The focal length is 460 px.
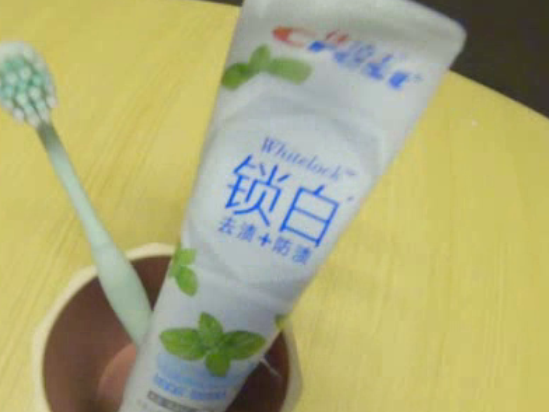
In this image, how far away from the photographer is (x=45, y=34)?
0.386 meters

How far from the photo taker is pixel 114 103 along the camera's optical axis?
1.086 ft

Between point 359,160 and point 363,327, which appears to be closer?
point 359,160

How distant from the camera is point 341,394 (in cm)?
23.0

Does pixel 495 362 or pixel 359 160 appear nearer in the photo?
pixel 359 160

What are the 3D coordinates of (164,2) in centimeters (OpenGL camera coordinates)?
(-10.0, 26.3, -44.2)

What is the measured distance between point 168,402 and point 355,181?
93 millimetres

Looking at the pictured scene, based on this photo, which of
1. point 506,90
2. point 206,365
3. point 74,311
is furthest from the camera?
point 506,90

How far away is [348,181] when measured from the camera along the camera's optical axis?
10.8 centimetres

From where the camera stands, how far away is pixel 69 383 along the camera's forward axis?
0.464 feet

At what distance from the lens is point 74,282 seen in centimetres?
14.7

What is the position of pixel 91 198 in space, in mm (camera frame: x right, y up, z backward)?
(-116, 9, -274)

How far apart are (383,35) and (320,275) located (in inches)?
7.89

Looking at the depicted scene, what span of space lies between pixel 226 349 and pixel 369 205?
0.706 ft

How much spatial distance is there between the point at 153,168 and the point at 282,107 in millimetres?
209

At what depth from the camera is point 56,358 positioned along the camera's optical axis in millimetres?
135

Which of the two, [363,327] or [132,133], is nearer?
[363,327]

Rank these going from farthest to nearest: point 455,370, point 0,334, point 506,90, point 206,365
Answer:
point 506,90 → point 455,370 → point 0,334 → point 206,365

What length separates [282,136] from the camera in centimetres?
10.6

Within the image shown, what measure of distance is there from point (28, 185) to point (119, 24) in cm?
23.7

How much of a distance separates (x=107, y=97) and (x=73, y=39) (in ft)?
0.377

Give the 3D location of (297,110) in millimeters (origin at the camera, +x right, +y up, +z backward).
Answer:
(6, 26, -105)

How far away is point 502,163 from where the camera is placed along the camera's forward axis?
37.9 centimetres
